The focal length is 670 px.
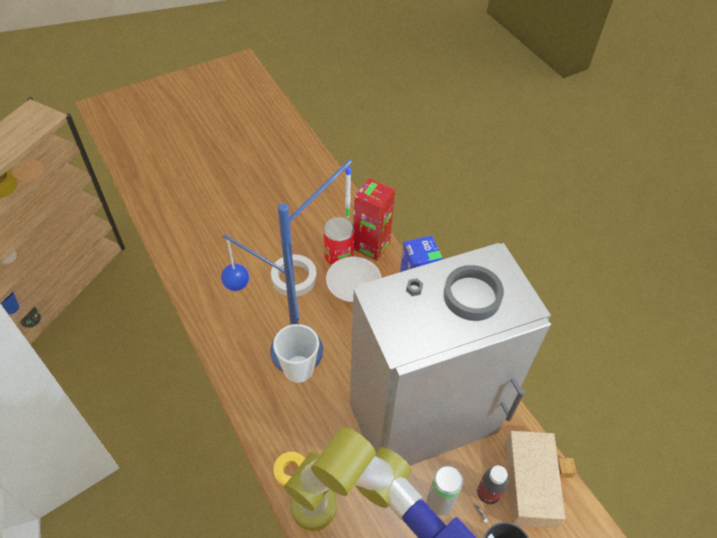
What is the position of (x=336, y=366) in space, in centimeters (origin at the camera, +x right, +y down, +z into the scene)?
(-4.9, 21.8, 150.1)

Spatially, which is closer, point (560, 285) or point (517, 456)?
point (517, 456)

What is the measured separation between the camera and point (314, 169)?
6.126 feet

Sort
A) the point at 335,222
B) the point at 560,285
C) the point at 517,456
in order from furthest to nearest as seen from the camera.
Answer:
1. the point at 560,285
2. the point at 335,222
3. the point at 517,456

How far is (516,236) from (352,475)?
6.715 feet

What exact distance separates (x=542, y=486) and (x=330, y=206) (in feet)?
2.893

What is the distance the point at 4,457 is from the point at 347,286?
1.042m

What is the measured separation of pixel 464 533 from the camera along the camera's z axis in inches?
41.89

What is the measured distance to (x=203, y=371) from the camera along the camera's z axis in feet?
7.970

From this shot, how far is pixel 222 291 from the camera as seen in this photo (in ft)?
5.293

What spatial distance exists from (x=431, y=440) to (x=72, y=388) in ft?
5.217

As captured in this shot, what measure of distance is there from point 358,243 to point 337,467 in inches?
30.93

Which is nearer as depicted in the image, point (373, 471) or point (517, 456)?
point (373, 471)

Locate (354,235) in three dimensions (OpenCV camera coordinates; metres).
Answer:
(-0.010, -0.083, 1.652)

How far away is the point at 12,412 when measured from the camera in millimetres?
1687

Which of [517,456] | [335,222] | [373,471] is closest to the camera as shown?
[373,471]

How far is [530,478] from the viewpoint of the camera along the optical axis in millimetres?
1295

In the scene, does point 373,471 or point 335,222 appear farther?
point 335,222

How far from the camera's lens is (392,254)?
169.6 centimetres

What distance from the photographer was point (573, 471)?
4.392 feet

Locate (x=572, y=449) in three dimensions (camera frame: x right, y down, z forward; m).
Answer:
(0.732, 0.618, 2.288)

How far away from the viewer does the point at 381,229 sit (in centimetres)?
159.4

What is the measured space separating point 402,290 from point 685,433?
5.645 ft
